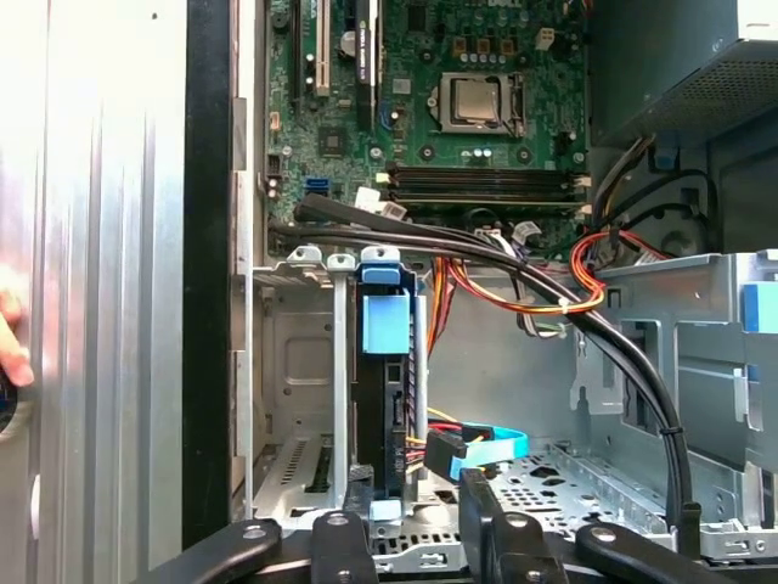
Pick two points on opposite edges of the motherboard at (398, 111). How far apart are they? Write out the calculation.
Real size ≈ 24.3 cm
Endpoints: (269, 111), (585, 111)
Size in the image = 585 - 269 = 316 px
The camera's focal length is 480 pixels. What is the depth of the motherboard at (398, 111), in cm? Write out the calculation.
Distance from the camera = focal length × real size / size in the image = 480 × 24.3 / 316 = 36.9 cm
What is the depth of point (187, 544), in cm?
19.0
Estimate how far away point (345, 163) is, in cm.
35.7
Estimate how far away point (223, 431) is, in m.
0.193
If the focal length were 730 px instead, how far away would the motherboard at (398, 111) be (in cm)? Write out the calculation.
Distance from the camera = focal length × real size / size in the image = 730 × 24.3 / 316 = 56.1 cm
